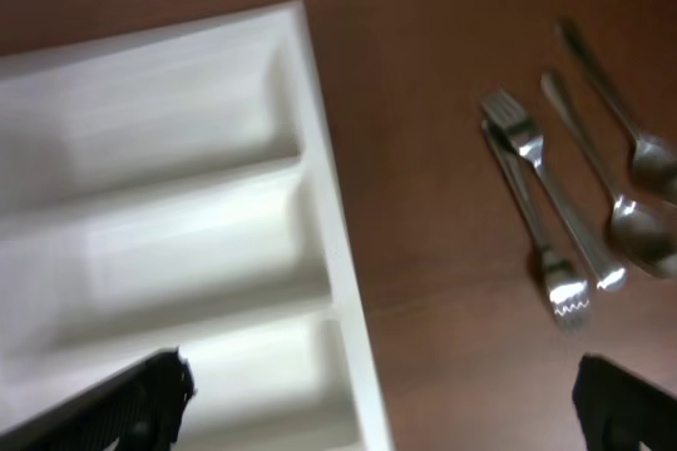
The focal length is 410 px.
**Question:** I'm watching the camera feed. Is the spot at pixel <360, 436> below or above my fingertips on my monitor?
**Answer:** Below.

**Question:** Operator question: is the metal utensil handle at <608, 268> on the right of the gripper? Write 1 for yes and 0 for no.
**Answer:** 1

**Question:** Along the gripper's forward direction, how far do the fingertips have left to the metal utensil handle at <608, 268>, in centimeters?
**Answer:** About 21.4 centimeters.

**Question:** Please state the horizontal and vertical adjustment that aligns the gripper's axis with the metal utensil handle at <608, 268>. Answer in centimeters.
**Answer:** 18.6 centimeters right; 9.8 centimeters down.

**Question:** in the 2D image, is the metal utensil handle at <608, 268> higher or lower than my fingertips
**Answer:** Higher.

